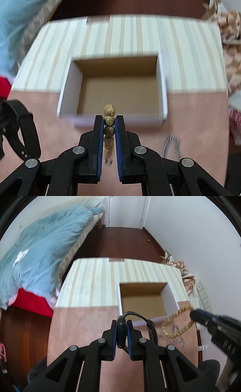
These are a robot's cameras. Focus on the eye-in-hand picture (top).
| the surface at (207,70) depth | 31 centimeters |
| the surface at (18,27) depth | 41 centimeters |
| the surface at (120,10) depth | 109 centimeters |
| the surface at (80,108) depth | 32 centimeters |
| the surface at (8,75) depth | 43 centimeters |
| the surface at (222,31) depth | 59 centimeters |
